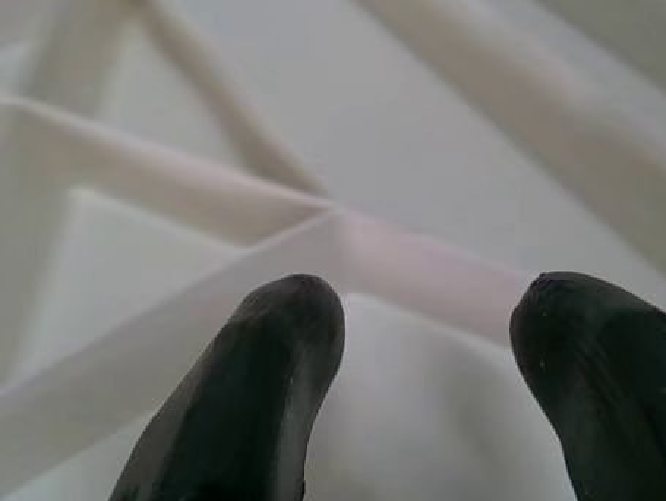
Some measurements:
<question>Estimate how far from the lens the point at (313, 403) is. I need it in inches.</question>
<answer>Looks like 3.3 in.</answer>
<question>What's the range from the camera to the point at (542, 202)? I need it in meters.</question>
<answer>0.153 m.</answer>
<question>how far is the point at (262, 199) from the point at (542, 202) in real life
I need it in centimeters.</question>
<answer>Just about 7.2 cm.</answer>
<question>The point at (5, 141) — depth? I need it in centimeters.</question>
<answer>Somewhere near 17.0 cm.</answer>
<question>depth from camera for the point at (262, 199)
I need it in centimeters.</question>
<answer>It's roughly 14.3 cm from the lens.</answer>
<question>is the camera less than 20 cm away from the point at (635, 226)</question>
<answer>yes</answer>
